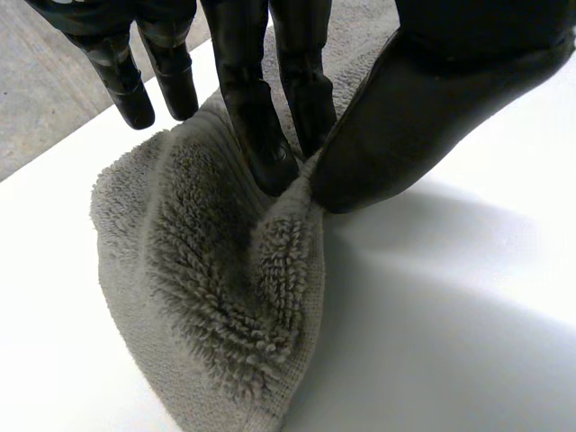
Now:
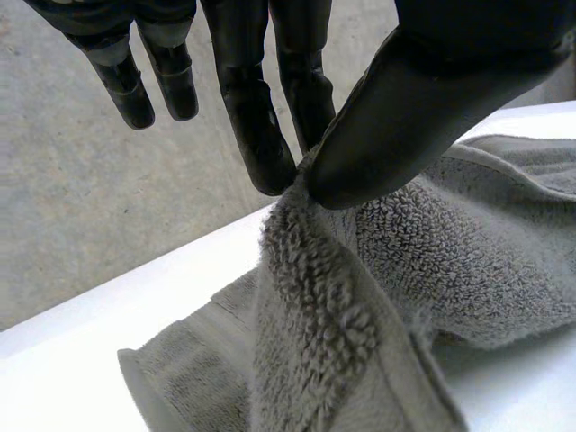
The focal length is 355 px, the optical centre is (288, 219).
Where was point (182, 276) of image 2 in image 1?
[1, 205]
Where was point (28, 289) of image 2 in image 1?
out of view
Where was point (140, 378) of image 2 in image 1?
out of view
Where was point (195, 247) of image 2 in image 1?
[28, 170]
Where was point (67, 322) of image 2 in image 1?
out of view
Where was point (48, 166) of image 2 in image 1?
out of view
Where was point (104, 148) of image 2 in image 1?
out of view
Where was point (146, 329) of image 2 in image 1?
out of view
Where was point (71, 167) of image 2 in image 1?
out of view
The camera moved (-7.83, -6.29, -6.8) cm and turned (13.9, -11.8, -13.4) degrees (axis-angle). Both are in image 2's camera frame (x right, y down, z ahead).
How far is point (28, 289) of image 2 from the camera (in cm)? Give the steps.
In image 1: out of view, so can't triangulate
Estimated depth ≈ 56.5 cm
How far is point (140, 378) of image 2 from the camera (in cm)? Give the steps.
In image 1: out of view, so can't triangulate
Estimated depth ≈ 29.0 cm
